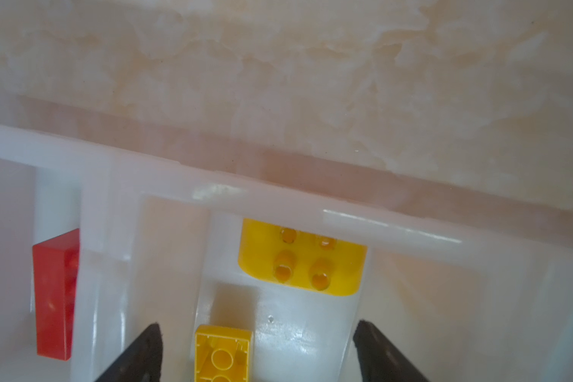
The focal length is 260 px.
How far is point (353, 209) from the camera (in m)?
0.07
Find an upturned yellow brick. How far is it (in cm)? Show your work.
Location: (221, 372)
Opposite edges: (195, 377), (248, 378)
Span in pixels = √((248 − 195)² + (378 − 377)²) = 53 px
Real span ≈ 3.2 cm
Depth = focal length × real span ÷ span in pixels = 260 × 3.2 ÷ 53 = 15.7 cm
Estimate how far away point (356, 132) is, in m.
0.14
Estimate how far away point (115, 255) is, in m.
0.08
